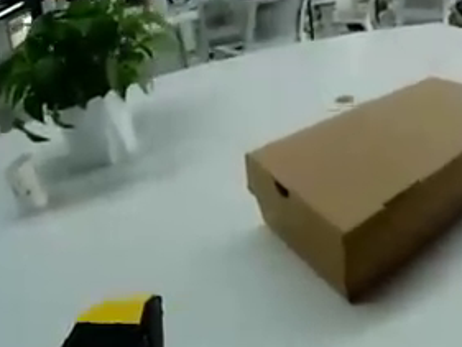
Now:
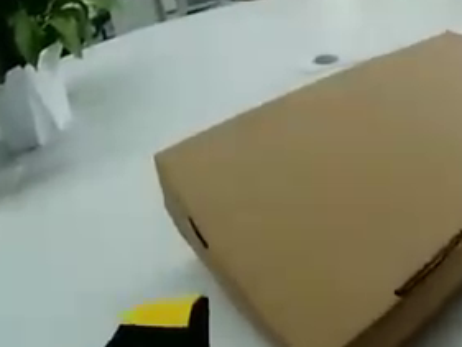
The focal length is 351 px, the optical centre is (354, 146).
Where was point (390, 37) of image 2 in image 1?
[396, 79]
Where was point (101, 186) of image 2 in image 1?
[176, 188]
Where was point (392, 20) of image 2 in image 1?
[398, 64]
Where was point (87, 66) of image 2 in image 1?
[136, 100]
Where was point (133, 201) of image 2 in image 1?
[207, 196]
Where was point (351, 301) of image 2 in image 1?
[364, 208]
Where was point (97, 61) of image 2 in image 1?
[145, 96]
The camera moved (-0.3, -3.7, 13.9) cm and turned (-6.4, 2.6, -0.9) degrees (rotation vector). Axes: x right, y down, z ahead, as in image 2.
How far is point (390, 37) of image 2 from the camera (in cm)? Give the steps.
In image 1: (396, 79)
Lens distortion: too large to triangulate
Depth by eye ≈ 59.6 cm
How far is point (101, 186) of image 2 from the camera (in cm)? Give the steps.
In image 1: (176, 188)
Lens distortion: too large to triangulate
Depth by eye ≈ 29.3 cm
